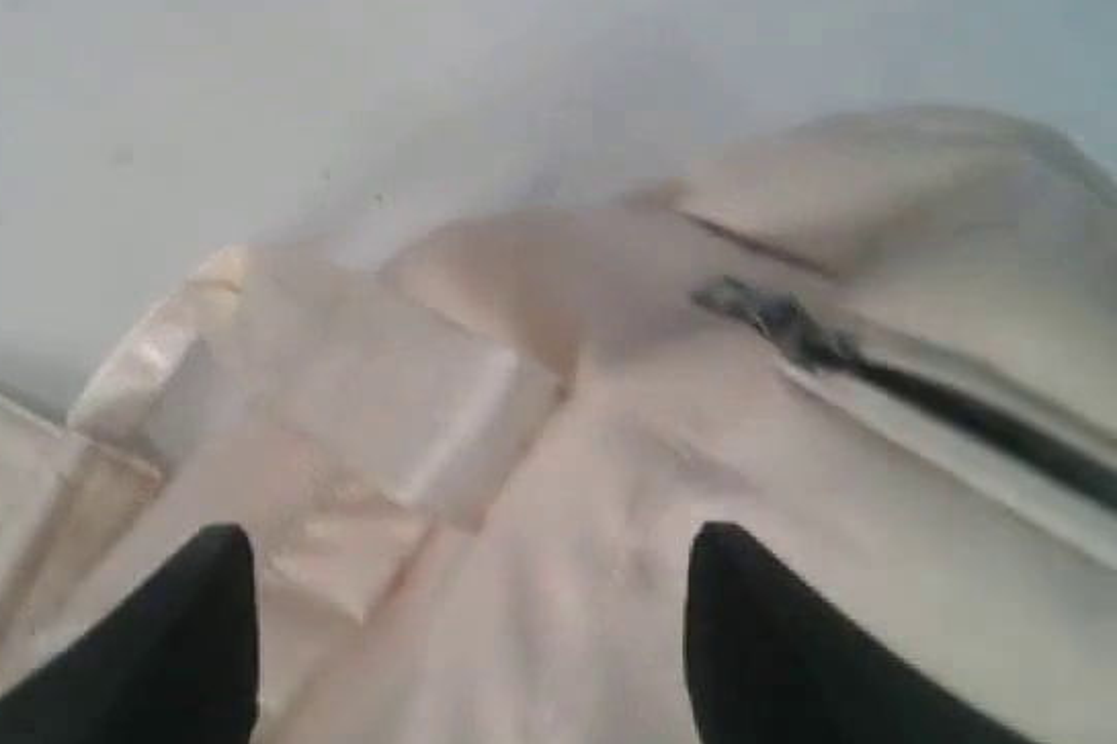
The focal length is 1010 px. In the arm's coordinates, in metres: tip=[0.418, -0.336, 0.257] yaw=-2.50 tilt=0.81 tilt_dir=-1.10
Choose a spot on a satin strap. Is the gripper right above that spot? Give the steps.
Satin strap: at (339, 394)
Going straight down, the gripper lands at: (363, 698)
Offset right in the image ~ -0.010 m
Offset up in the image ~ 0.075 m
Image right, in the arm's axes = (cos(yaw), sin(yaw)) = (cos(-2.50), sin(-2.50)) = (-0.801, -0.598)
Image up, in the arm's axes = (-sin(yaw), cos(yaw)) = (0.598, -0.801)
Move = offset right * image right + offset up * image up = -0.010 * (-0.801, -0.598) + 0.075 * (0.598, -0.801) = (0.053, -0.054) m
Target = tip + move = (0.418, -0.336) + (0.053, -0.054) = (0.471, -0.390) m
Distance to move = sqrt(0.053**2 + (-0.054)**2) = 0.076 m
Lined up (within 0.02 m)? 0.076 >= 0.02, so no
